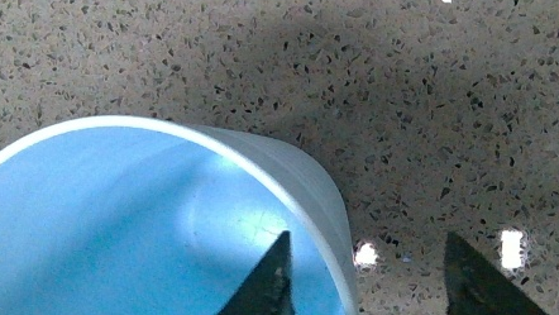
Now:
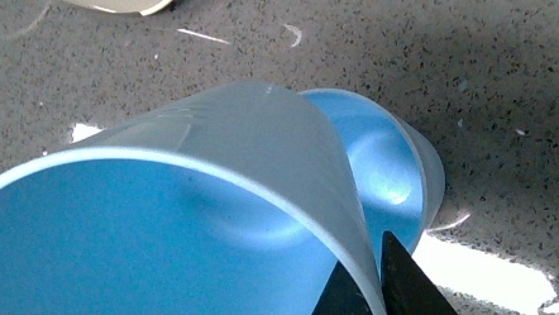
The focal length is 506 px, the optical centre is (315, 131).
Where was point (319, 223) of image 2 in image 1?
moved
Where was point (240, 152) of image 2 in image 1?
moved
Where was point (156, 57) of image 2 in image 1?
out of view
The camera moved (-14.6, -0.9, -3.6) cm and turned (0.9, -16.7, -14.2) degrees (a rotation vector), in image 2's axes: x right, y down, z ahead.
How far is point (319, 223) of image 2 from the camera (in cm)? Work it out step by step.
Match in image 1: it moved, so can't triangulate
Depth by eye ~ 7.6 cm
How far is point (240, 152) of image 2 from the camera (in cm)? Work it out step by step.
Match in image 1: it moved, so can't triangulate
Depth by eye ~ 8.0 cm
